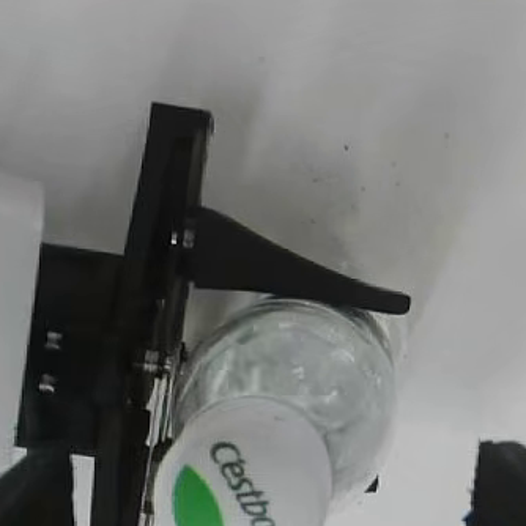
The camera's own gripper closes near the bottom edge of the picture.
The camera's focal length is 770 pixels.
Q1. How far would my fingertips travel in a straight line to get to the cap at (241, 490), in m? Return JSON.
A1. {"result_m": 0.016}

